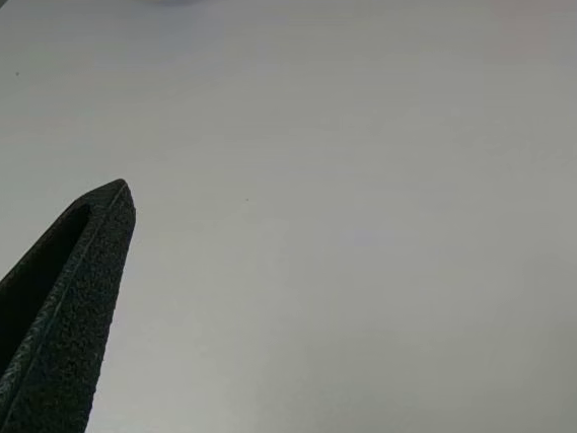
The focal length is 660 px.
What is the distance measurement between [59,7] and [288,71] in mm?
214

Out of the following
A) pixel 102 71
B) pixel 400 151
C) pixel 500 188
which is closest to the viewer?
pixel 500 188

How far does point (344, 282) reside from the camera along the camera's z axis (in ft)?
0.92

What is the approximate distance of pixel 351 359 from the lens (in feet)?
0.82

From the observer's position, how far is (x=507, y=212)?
11.84 inches

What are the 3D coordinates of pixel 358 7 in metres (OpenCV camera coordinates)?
(0.052, -0.152, 0.474)

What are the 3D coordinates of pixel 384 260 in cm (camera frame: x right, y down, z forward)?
(4.3, 1.9, 28.6)

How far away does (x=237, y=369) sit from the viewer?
0.25m

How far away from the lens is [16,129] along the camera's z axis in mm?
392

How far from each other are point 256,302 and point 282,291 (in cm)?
1.2

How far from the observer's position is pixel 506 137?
0.34 metres

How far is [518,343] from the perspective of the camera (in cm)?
24.6

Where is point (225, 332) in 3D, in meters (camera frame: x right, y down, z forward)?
(-0.025, 0.046, 0.267)

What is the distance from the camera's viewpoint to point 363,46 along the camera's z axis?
0.43 m

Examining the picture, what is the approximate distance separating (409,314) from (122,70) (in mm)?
268

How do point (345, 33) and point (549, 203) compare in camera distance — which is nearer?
point (549, 203)

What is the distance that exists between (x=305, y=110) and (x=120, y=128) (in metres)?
0.11

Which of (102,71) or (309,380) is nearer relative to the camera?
(309,380)

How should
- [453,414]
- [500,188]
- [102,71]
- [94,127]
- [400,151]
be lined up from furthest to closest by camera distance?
[102,71] → [94,127] → [400,151] → [500,188] → [453,414]

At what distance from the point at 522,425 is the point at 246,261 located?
0.14 meters

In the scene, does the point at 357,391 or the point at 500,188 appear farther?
the point at 500,188

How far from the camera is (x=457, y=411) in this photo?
22.9 centimetres

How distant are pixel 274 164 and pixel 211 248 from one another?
66 mm
